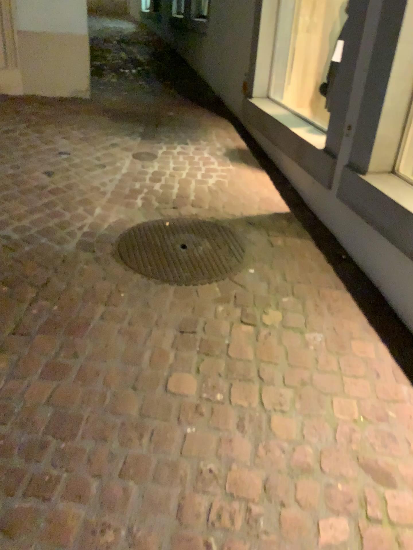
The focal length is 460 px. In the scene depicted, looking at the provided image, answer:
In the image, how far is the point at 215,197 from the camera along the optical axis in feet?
9.71

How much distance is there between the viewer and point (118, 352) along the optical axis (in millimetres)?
1739

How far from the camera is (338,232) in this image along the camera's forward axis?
251cm

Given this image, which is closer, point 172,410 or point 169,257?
point 172,410

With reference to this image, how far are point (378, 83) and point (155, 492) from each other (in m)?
1.96

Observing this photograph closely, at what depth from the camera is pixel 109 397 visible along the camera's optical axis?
1550mm

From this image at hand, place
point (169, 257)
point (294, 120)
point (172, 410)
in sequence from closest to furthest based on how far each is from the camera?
point (172, 410) → point (169, 257) → point (294, 120)

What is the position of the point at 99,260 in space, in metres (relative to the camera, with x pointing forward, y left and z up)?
(2.28, 0.53, 0.04)

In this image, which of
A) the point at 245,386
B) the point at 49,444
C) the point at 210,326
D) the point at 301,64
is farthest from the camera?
the point at 301,64

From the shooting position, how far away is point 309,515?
1.25 metres

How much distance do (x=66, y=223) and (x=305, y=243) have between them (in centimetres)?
132

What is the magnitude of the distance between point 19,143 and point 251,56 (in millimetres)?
2030

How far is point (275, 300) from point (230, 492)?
0.94 meters

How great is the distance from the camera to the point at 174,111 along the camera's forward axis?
4.61m

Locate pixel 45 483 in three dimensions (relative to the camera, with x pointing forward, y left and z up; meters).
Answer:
(1.29, 0.45, -0.60)

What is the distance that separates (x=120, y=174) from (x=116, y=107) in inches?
65.1

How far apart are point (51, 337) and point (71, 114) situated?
2.91 meters

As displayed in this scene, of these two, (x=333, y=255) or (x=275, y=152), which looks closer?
(x=333, y=255)

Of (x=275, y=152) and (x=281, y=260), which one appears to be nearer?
(x=281, y=260)

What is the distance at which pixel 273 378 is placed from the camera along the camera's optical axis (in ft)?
5.47

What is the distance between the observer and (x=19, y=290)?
202 cm

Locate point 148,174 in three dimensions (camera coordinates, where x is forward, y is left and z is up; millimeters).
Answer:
(3201, 397, 659)

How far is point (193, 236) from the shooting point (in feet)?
8.32
